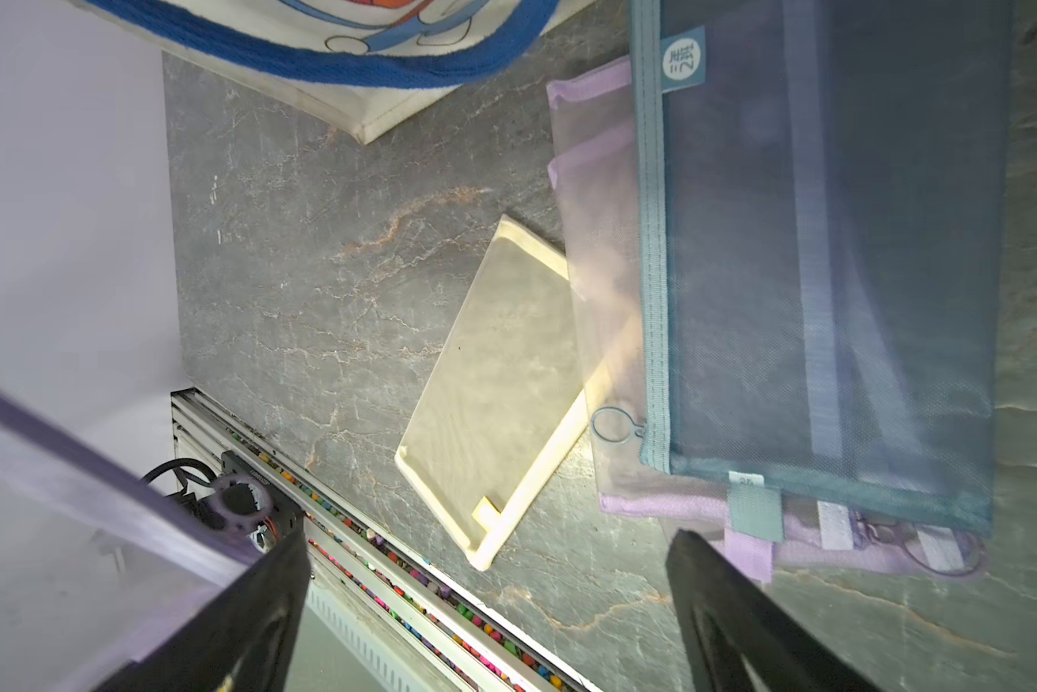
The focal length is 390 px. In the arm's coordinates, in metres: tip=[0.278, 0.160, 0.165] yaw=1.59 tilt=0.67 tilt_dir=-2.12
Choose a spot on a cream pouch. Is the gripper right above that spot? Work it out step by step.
Cream pouch: pixel (500, 390)
Spot straight below the gripper: (636, 404)
Gap right in the picture ~ -0.093 m
Gap up in the picture ~ -0.006 m, after correcting for the viewing angle (in raw pixels, the point is above the landing spot)
Picture right, in the arm's axes = (cos(yaw), sin(yaw)) = (cos(1.59), sin(1.59)) = (-0.019, 1.000)
Picture up, in the arm's axes = (-sin(yaw), cos(yaw)) = (-1.000, -0.019)
Move = gap right * picture right + gap up * picture up = -0.093 * (-0.019, 1.000) + (-0.006) * (-1.000, -0.019) = (0.008, -0.093) m
Goal = tip + move = (0.278, 0.160) + (0.008, -0.093) = (0.286, 0.067) m
Length of the move = sqrt(0.008**2 + (-0.093)**2) = 0.093 m
Lined up (within 0.02 m)? 0.093 >= 0.02, so no
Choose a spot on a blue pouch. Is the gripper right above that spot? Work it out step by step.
Blue pouch: pixel (829, 270)
Spot straight below the gripper: (636, 404)
Gap right in the picture ~ 0.076 m
Gap up in the picture ~ 0.069 m
Picture right, in the arm's axes = (cos(yaw), sin(yaw)) = (cos(1.59), sin(1.59)) = (-0.019, 1.000)
Picture up, in the arm's axes = (-sin(yaw), cos(yaw)) = (-1.000, -0.019)
Move = gap right * picture right + gap up * picture up = 0.076 * (-0.019, 1.000) + 0.069 * (-1.000, -0.019) = (-0.070, 0.075) m
Goal = tip + move = (0.278, 0.160) + (-0.070, 0.075) = (0.208, 0.235) m
Length of the move = sqrt((-0.070)**2 + 0.075**2) = 0.103 m
Lined up (within 0.02 m)? 0.103 >= 0.02, so no
